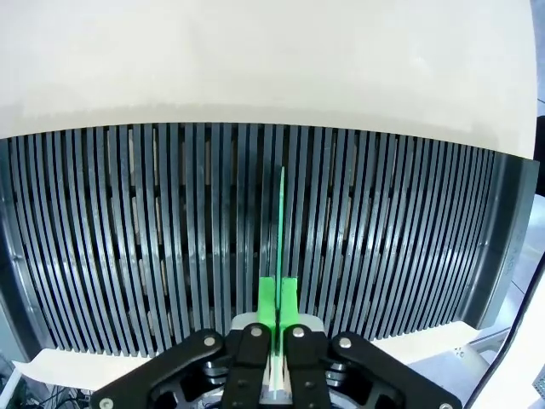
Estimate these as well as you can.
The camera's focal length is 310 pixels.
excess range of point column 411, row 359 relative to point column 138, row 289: 111 millimetres
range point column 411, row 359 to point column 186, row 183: 316 millimetres
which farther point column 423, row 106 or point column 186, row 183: point column 423, row 106
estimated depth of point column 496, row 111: 229 millimetres
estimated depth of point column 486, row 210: 233 millimetres
